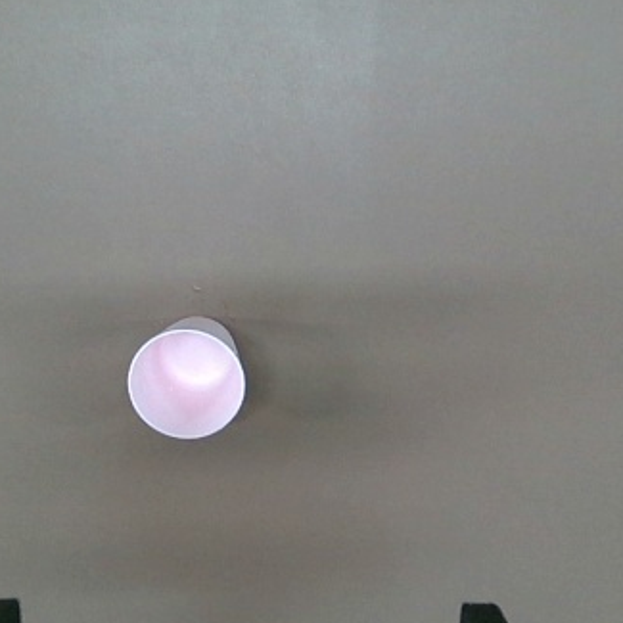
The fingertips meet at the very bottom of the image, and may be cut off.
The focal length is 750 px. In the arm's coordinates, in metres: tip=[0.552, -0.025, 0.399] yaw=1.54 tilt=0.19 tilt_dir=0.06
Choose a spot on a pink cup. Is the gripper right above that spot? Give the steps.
Pink cup: at (184, 376)
Where the gripper would land: (266, 272)
Error right in the image ≈ -0.063 m
Error up in the image ≈ -0.076 m
Image right, in the arm's axes = (cos(yaw), sin(yaw)) = (cos(1.54), sin(1.54)) = (0.031, 1.000)
Image up, in the arm's axes = (-sin(yaw), cos(yaw)) = (-1.000, 0.031)
Move = error right * image right + error up * image up = -0.063 * (0.031, 1.000) + (-0.076) * (-1.000, 0.031) = (0.074, -0.065) m
New position = tip + move = (0.552, -0.025) + (0.074, -0.065) = (0.626, -0.090) m
Length of the move = sqrt(0.074^2 + (-0.065)^2) = 0.098 m
Lined up (within 0.02 m)? 0.098 >= 0.02, so no
